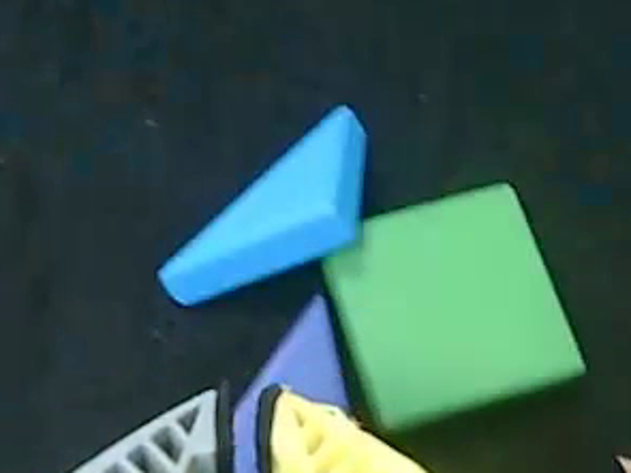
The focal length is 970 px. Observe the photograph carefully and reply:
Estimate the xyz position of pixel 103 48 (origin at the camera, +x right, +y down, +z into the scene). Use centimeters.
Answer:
(-4.1, -3.6, 18.8)

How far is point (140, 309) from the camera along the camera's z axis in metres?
0.169

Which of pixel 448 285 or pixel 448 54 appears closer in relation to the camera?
pixel 448 285

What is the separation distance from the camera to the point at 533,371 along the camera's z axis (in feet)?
0.526

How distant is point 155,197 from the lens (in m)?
0.177

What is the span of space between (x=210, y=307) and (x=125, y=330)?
15 mm

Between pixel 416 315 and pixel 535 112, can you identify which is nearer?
pixel 416 315

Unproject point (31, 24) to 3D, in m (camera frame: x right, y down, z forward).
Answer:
(-0.055, -0.041, 0.189)

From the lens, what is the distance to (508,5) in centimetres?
19.8

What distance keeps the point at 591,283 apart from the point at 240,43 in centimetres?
8.0

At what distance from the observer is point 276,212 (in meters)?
0.166

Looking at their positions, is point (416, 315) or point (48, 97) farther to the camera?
point (48, 97)

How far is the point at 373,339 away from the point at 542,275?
0.031 meters

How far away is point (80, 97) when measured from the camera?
0.184 m

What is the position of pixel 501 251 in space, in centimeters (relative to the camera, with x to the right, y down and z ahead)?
(3.2, 0.3, 16.7)

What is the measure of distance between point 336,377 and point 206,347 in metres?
0.024

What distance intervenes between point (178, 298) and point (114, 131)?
36 mm

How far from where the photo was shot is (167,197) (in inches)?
6.98

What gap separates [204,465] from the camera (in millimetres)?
114

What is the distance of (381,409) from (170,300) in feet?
0.138

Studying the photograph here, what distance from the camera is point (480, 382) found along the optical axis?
0.159 m
